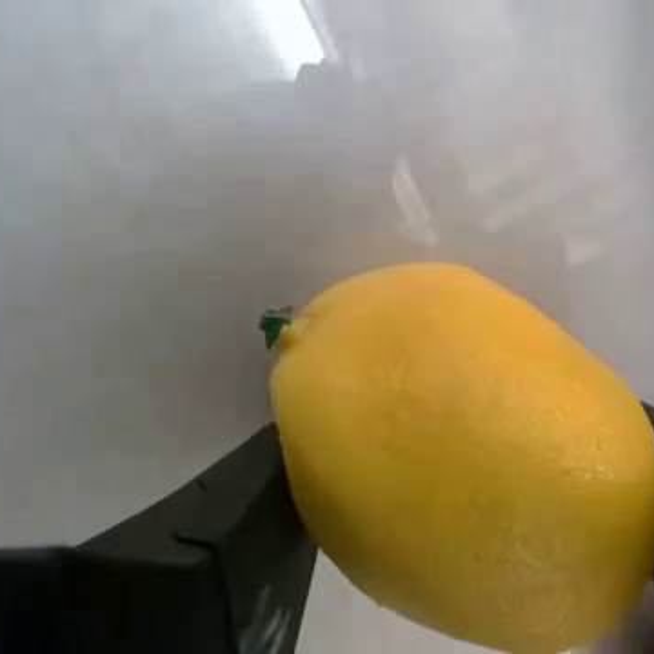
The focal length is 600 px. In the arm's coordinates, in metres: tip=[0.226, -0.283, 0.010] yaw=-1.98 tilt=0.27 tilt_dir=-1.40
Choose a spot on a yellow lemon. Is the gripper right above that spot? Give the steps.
Yellow lemon: at (464, 453)
Spot straight below the gripper: (470, 431)
Offset right in the image ≈ -0.012 m
Offset up in the image ≈ 0.010 m, after correcting for the viewing angle (in raw pixels, the point is below the landing spot)
Image right, in the arm's axes = (cos(yaw), sin(yaw)) = (cos(-1.98), sin(-1.98)) = (-0.398, -0.917)
Image up, in the arm's axes = (-sin(yaw), cos(yaw)) = (0.917, -0.398)
Move = offset right × image right + offset up × image up = -0.012 × (-0.398, -0.917) + 0.010 × (0.917, -0.398) = (0.014, 0.007) m
New position = tip + move = (0.226, -0.283) + (0.014, 0.007) = (0.240, -0.276) m
Length of the move = √(0.014² + 0.007²) = 0.016 m
Lined up (within 0.02 m)? 0.016 < 0.02, so yes
